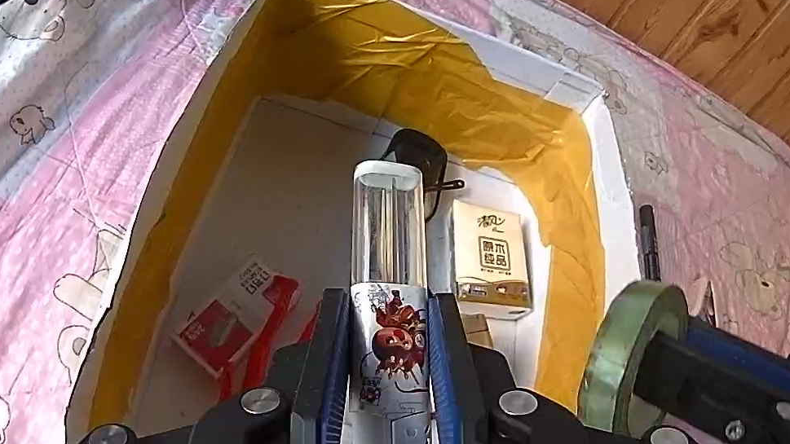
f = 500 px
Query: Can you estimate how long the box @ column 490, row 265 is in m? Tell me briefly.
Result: Probably 0.074m.
